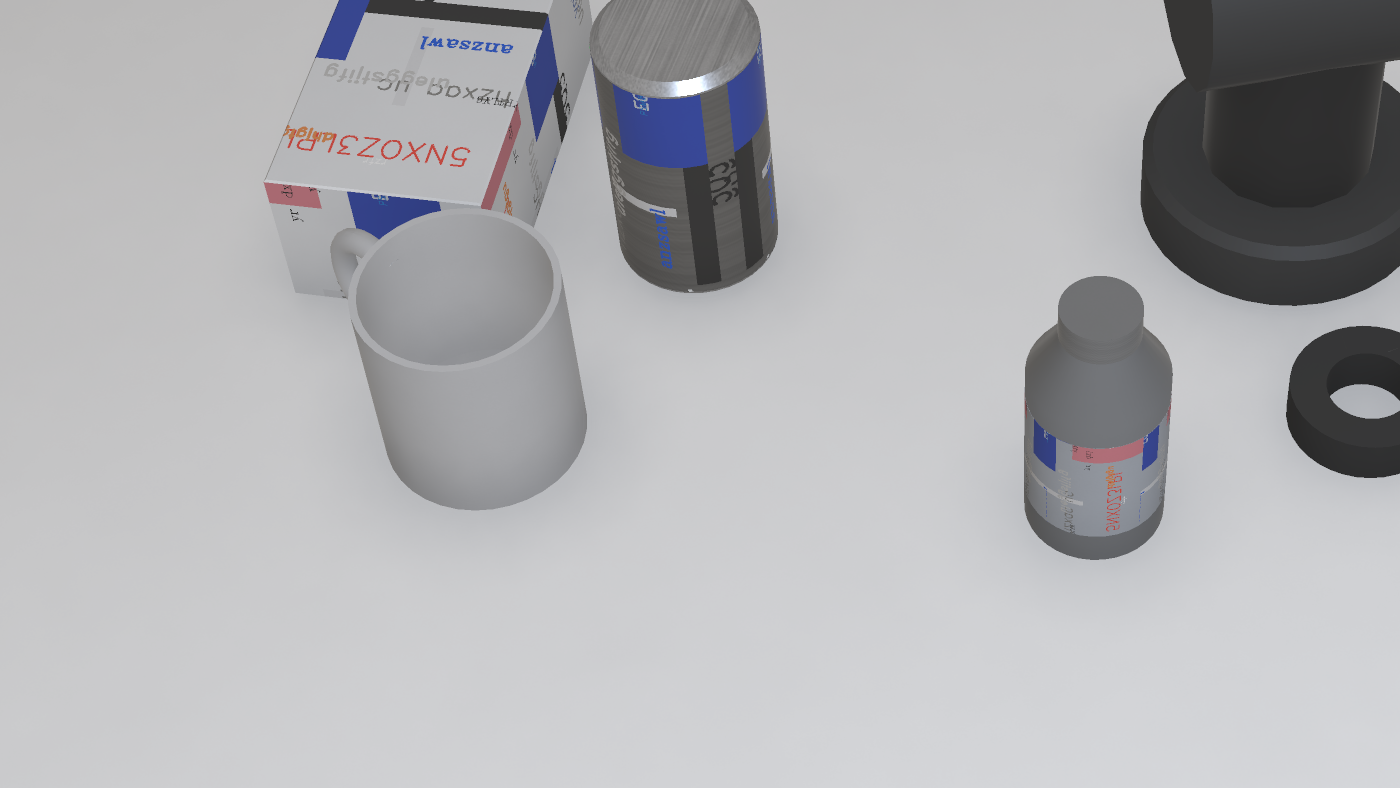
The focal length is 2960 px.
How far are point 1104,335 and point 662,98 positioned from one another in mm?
200

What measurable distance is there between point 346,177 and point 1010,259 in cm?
27.1

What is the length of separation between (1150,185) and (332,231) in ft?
1.080

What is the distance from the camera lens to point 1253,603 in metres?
1.097

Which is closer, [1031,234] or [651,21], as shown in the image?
[651,21]

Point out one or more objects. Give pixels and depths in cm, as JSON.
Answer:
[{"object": "mug", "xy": [462, 316], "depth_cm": 118.1}]

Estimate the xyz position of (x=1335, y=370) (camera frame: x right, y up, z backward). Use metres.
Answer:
(0.245, 0.009, -1.143)

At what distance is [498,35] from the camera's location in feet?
3.995

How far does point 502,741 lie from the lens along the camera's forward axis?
1086mm

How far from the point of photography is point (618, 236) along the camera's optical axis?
123.6 centimetres

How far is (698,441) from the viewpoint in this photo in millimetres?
1165

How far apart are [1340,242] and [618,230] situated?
0.289 m

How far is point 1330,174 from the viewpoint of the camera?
1158 millimetres

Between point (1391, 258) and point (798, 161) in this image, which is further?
point (798, 161)

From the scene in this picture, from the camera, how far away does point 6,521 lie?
1.168 m

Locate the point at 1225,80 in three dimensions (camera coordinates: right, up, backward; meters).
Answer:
(0.194, 0.116, -1.097)

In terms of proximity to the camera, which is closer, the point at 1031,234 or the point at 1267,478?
the point at 1267,478

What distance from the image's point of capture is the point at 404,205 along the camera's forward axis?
3.838ft
